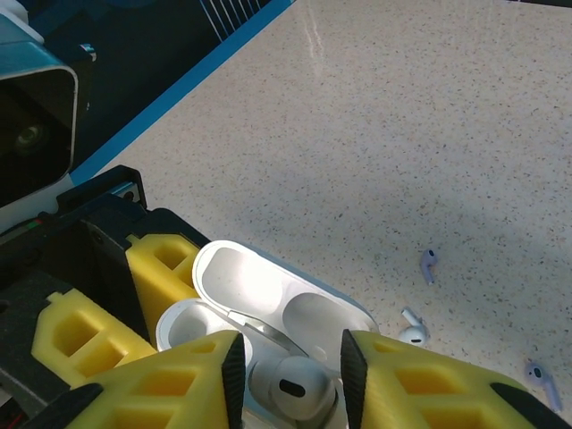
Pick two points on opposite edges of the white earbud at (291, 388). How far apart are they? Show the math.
Real size ≈ 2.3 cm
Endpoints: (249, 388), (334, 388)
Size in pixels = 334 - 249 = 85 px
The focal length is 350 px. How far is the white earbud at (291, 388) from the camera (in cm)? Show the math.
Distance from the camera = focal length × real size / size in pixels = 350 × 2.3 / 85 = 9.5 cm
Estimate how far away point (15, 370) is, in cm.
8.5
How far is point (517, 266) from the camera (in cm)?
30.3
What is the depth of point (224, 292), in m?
0.11
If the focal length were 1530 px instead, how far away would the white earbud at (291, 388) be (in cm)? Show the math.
Distance from the camera = focal length × real size / size in pixels = 1530 × 2.3 / 85 = 41.4 cm
